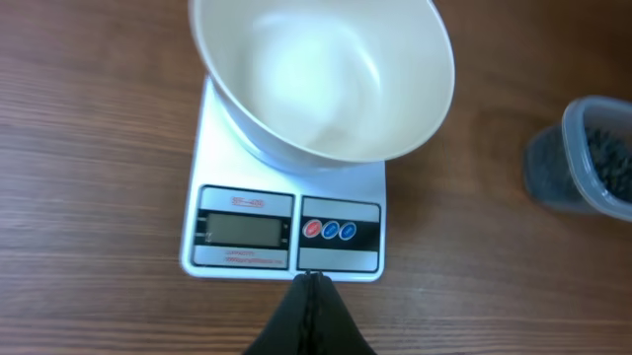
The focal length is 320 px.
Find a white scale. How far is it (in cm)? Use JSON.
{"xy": [279, 223], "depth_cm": 23.6}
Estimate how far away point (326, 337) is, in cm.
6.0
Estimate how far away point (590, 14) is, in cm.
51.0
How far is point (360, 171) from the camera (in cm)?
26.6
